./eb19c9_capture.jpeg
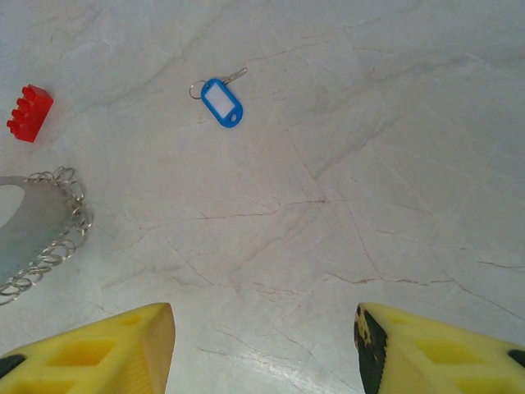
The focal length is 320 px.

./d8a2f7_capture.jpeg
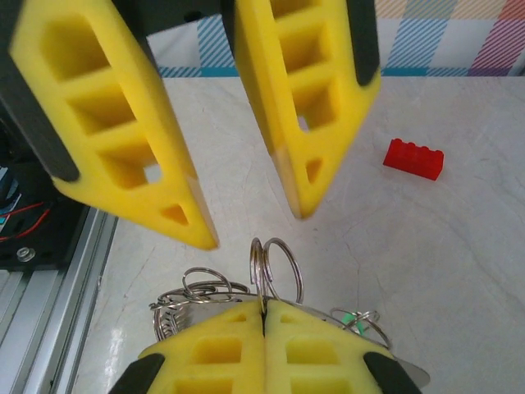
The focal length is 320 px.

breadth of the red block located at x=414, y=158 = 3 centimeters
